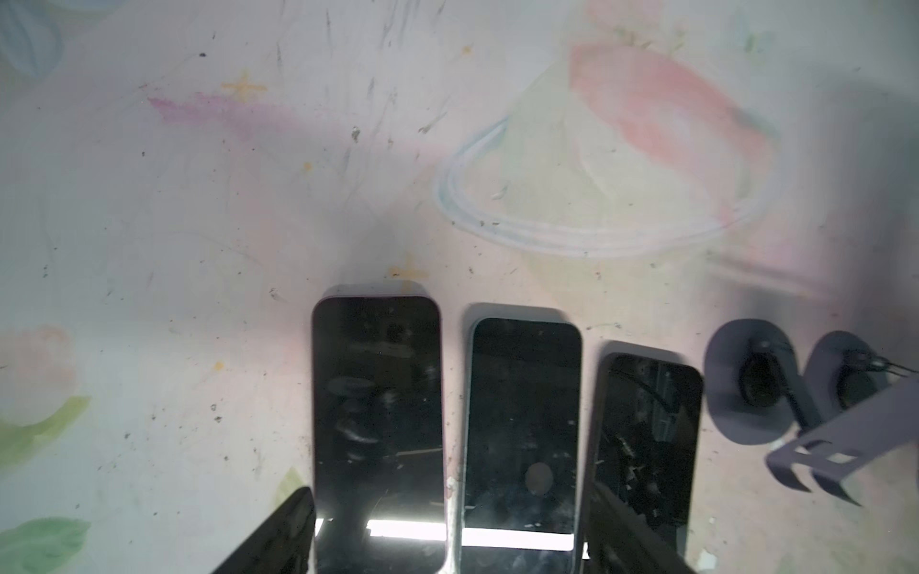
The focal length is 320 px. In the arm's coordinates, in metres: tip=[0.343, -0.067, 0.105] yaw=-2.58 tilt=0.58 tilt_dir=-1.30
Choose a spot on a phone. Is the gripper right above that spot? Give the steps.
Phone: at (378, 417)
Where the gripper would land: (413, 423)
Gap right in the picture ≈ -0.019 m
Gap up in the picture ≈ 0.005 m
Picture right, in the arm's axes = (cos(yaw), sin(yaw)) = (cos(-2.58), sin(-2.58)) = (-0.846, -0.533)
Picture up, in the arm's axes = (-sin(yaw), cos(yaw)) = (0.533, -0.846)
Move = gap right * picture right + gap up * picture up = -0.019 * (-0.846, -0.533) + 0.005 * (0.533, -0.846) = (0.019, 0.006) m
Goal = tip + move = (0.343, -0.067) + (0.019, 0.006) = (0.362, -0.061) m
Length of the move = sqrt(0.019^2 + 0.006^2) = 0.01992 m
Lined up (within 0.02 m)? 0.01992 < 0.02, so yes
